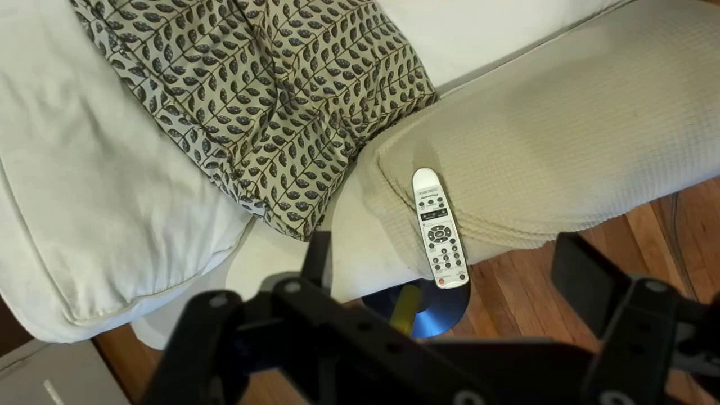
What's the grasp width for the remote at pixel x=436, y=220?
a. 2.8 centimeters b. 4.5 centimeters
b. 4.5 centimeters
